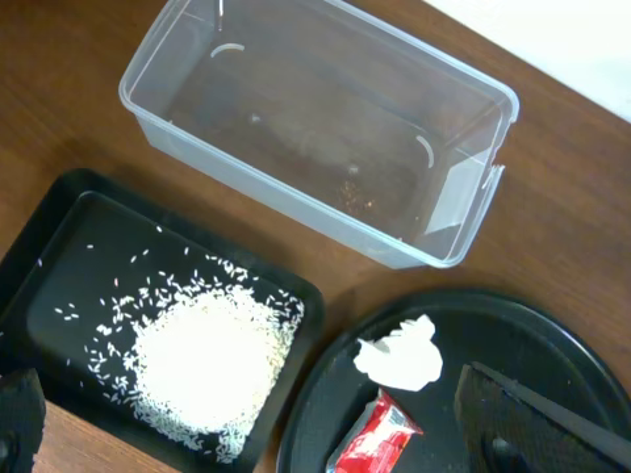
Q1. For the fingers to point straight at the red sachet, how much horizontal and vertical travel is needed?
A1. right: 102 millimeters, then down: 270 millimeters

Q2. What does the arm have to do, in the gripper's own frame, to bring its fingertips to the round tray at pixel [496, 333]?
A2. right: 246 millimeters, then down: 205 millimeters, then forward: 275 millimeters

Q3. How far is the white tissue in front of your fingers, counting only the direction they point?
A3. 223 millimeters

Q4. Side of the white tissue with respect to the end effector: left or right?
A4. right

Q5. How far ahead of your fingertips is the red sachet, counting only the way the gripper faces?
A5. 188 millimeters

